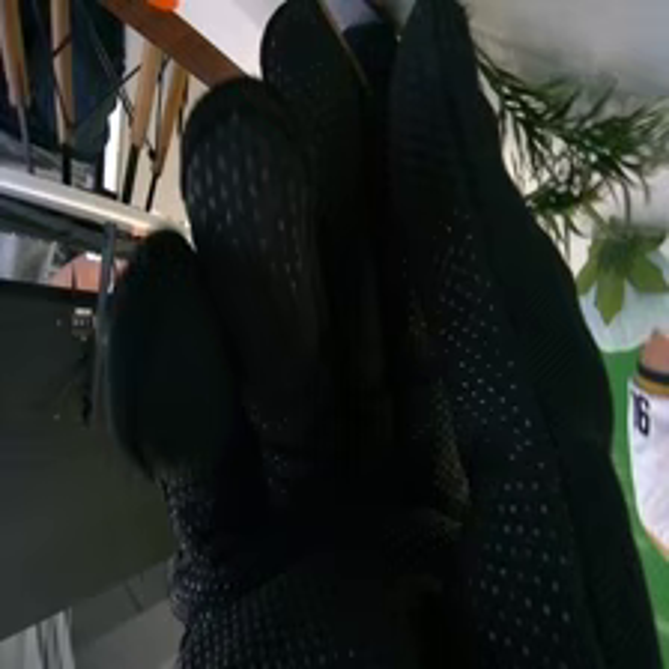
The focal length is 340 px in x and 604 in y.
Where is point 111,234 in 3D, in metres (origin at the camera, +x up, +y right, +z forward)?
(0.108, -0.445, 0.659)

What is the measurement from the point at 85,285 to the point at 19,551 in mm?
311

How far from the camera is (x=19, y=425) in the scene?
2.081 ft

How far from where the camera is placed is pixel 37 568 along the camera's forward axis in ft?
2.21

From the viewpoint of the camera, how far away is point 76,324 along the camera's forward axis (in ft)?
2.25

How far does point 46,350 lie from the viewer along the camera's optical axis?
654 millimetres

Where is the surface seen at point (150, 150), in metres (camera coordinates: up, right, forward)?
(0.279, -0.511, 0.916)

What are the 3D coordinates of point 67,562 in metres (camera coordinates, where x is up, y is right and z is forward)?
(-0.278, -0.578, 0.714)

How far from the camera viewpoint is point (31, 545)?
0.66 metres

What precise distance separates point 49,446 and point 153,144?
0.49 metres

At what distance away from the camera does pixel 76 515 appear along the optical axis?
0.71m

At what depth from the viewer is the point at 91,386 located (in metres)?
0.71

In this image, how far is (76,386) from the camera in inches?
27.19

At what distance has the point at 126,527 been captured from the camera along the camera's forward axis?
79.4cm
